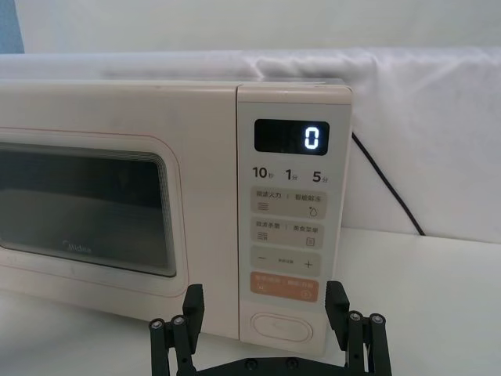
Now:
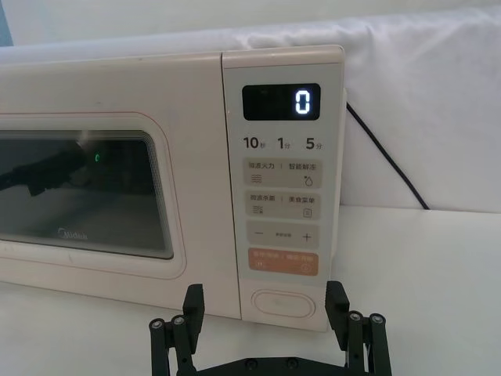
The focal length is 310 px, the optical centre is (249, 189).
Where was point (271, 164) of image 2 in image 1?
[278, 194]
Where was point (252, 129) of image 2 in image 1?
[261, 160]
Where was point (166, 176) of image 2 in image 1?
[175, 198]
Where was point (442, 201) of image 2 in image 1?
[438, 228]
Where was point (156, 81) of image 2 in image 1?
[172, 109]
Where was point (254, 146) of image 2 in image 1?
[263, 175]
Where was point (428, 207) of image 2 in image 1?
[424, 234]
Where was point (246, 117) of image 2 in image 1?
[256, 149]
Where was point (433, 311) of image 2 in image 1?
[426, 340]
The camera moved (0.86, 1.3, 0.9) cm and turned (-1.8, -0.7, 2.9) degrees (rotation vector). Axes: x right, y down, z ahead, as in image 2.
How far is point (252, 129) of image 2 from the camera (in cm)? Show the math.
Same point in image 1: (261, 160)
Lens distortion: small
With the camera's turn undone = (261, 160) rotated by (1.8, 0.7, -2.9) degrees = (263, 149)
Disparity in y = 149 - 129 = 20 px
Pixels from centre = 149 - 189 = -40 px
Depth = (focal length · move down - pixels from centre · move ahead) / disparity = (310 · 1.3 - (-40) · 0.9) / 20 = (403 - (-36)) / 20 = 439 / 20 = 21.9 cm
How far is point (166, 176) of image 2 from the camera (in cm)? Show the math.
Same point in image 1: (175, 198)
Lens distortion: small
With the camera's turn undone = (175, 198) rotated by (1.8, 0.7, -2.9) degrees = (179, 192)
Disparity in y = 192 - 176 = 16 px
Pixels from centre = 192 - 189 = 3 px
Depth = (focal length · move down - pixels from centre · move ahead) / disparity = (310 · 1.3 - 3 · 0.9) / 16 = (403 - 2.7) / 16 = 400.3 / 16 = 25.0 cm
